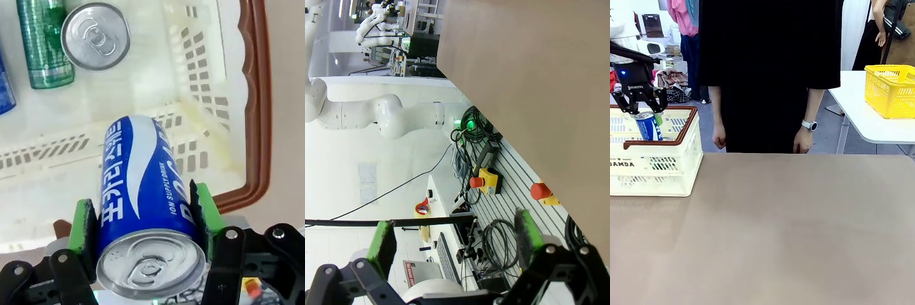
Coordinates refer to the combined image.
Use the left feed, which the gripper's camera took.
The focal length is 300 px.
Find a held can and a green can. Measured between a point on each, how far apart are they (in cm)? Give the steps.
Held can: at (141, 191), depth ≈ 13.2 cm
Green can: at (43, 24), depth ≈ 27.8 cm
Gap in the image plane ≈ 16.2 cm
Depth gap = 27.8 − 13.2 = 14.6 cm
Straight-line distance = √(gap in the image plane² + depth gap²) = √(16.2² + 14.6²) = 21.8 cm
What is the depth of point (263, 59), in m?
0.160
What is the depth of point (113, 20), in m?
0.207
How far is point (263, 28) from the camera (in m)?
0.153
